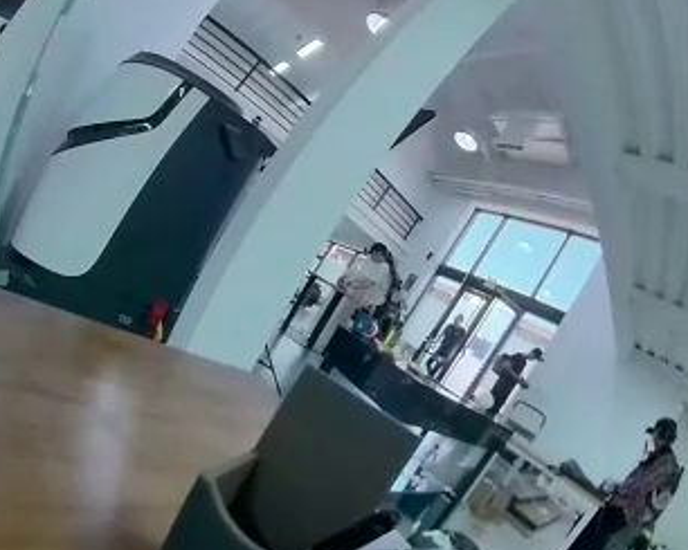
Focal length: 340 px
Question: What's the distance to the surface at [140, 398] from the camera position? Tell me briefly.
Answer: The depth of the surface at [140, 398] is 0.33 meters.

Question: farther from camera: the surface at [367, 214] or the surface at [682, 387]? Use a full sentence.
Answer: For the surface at [367, 214] versus the surface at [682, 387], the deeper object is the surface at [367, 214].

Question: How far is the surface at [140, 398] away from the surface at [358, 144]? Use a full sentence.
Answer: Taking depth into account, the surface at [140, 398] and the surface at [358, 144] are 0.87 meters apart.

Question: 0.6 meters: is the surface at [122, 126] farther than that from the camera? Yes or no?
Answer: Yes

